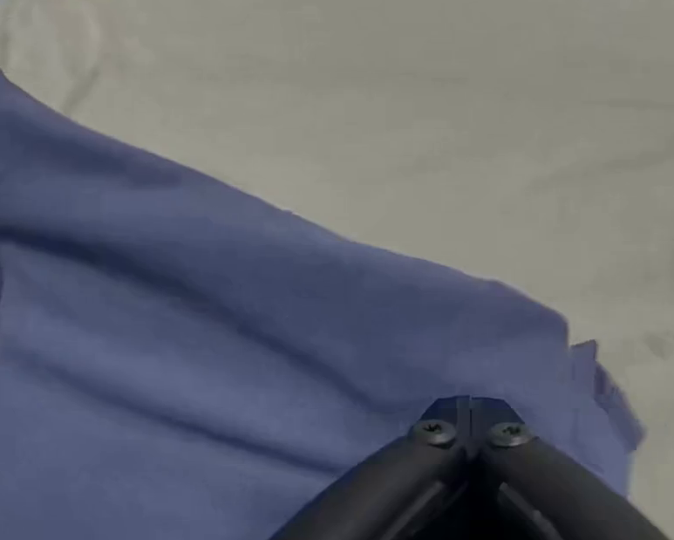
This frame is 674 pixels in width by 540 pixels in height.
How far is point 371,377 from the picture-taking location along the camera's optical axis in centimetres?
15.2

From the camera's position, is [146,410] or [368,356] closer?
[368,356]

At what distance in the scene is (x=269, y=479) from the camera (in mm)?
156

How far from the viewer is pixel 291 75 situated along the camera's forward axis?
33.5cm

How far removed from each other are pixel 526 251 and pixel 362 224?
75 millimetres

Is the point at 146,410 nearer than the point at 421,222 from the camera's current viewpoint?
Yes

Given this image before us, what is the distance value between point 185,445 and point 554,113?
252 mm

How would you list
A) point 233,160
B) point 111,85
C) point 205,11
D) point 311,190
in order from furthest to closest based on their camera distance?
1. point 205,11
2. point 111,85
3. point 233,160
4. point 311,190

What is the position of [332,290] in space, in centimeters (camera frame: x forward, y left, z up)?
(15.6, 0.1, -0.6)

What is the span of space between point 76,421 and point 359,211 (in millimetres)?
154

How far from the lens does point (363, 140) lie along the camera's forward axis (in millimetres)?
269

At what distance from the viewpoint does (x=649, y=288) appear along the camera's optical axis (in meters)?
0.174

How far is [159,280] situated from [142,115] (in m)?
0.205

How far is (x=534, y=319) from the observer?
14.2 cm

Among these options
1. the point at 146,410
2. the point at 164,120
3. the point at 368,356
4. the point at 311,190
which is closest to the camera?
the point at 368,356

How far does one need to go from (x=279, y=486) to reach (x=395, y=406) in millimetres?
47

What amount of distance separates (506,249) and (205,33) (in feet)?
1.182

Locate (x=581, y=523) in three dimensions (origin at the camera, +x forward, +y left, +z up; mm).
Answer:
(62, -33, -39)

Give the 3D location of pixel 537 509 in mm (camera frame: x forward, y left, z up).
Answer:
(69, -29, -39)

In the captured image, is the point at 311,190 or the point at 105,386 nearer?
the point at 105,386

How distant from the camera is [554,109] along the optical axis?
0.853 feet

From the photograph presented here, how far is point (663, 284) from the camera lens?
17.3 centimetres

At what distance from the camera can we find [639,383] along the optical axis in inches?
6.01
